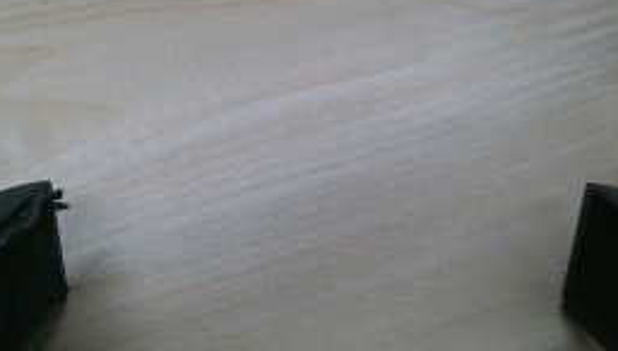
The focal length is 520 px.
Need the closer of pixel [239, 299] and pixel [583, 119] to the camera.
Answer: Pixel [239, 299].
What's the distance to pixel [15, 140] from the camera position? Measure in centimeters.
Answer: About 12.3 cm.
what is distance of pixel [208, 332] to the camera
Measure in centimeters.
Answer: About 11.1 cm.
